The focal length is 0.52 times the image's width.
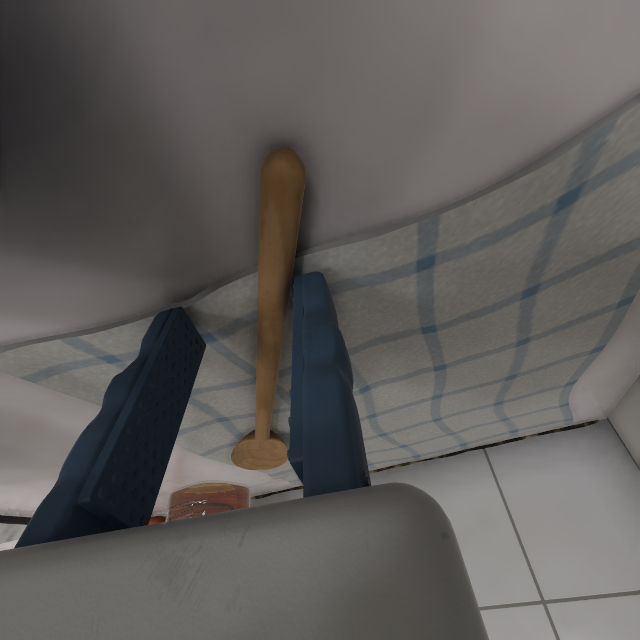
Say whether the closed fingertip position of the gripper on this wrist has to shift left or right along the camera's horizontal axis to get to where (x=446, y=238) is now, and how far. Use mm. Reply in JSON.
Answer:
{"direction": "right", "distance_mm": 55}

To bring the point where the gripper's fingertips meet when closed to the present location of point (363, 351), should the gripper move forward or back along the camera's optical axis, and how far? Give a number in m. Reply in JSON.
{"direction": "forward", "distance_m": 0.051}

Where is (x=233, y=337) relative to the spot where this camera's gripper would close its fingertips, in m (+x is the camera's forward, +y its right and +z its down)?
(0.026, -0.033, 0.016)

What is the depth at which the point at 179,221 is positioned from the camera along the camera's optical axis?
4.42 inches

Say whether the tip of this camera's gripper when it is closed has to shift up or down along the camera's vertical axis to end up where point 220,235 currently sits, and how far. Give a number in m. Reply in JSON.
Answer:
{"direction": "up", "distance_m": 0.021}

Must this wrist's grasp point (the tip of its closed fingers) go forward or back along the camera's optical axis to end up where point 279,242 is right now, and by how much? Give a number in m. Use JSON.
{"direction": "back", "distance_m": 0.029}

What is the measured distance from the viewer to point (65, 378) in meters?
0.176

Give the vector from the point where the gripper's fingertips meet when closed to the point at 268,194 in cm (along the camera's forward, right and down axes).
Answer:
(-4.1, -0.7, -2.7)

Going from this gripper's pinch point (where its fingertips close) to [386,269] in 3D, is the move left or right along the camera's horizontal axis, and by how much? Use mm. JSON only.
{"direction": "right", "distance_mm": 34}

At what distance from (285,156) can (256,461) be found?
284 mm

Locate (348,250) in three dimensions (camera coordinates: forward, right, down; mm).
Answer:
(126, 10, -25)

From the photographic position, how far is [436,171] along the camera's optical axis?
0.108 meters

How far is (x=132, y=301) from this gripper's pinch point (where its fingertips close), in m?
0.068

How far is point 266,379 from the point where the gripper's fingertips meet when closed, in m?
0.060

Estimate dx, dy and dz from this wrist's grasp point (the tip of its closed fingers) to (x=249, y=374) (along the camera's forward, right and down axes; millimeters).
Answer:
(58, -32, 39)

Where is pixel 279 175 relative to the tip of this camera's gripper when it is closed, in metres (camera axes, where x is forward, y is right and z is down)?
(-0.046, -0.003, -0.030)

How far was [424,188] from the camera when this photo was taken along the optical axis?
113 millimetres

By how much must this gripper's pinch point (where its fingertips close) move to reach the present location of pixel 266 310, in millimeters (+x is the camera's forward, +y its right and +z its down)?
(-2, -13, 4)
